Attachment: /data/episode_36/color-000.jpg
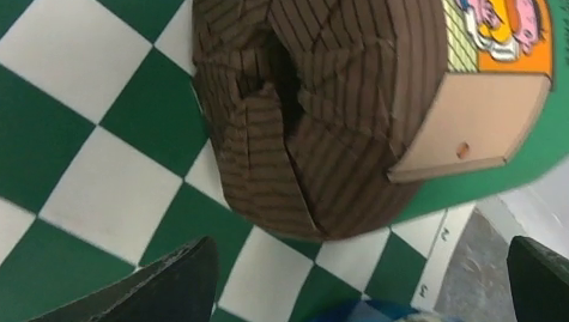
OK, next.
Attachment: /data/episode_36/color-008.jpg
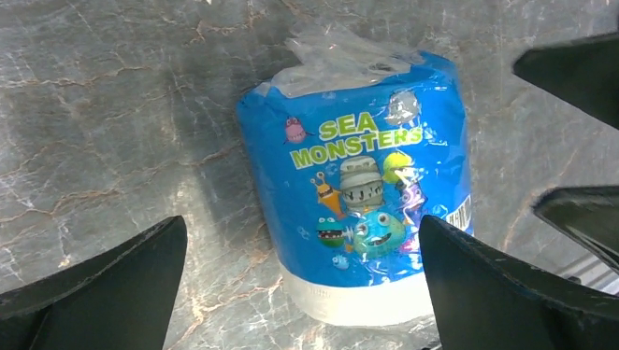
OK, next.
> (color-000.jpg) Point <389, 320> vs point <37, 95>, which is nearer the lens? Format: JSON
{"estimate": "point <37, 95>"}
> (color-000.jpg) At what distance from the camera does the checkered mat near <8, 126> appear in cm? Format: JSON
{"estimate_cm": 17.8}
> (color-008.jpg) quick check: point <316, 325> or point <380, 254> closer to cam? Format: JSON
{"estimate": "point <380, 254>"}
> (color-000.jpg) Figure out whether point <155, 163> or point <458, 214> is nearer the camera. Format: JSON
{"estimate": "point <155, 163>"}
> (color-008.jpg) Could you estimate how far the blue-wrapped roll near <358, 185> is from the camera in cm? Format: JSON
{"estimate_cm": 16.3}
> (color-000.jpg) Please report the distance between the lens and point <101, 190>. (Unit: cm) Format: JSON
{"estimate_cm": 19.1}
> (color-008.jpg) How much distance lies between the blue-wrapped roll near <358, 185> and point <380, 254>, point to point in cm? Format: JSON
{"estimate_cm": 3.3}
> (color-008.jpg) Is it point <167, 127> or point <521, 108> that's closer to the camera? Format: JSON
{"estimate": "point <167, 127>"}
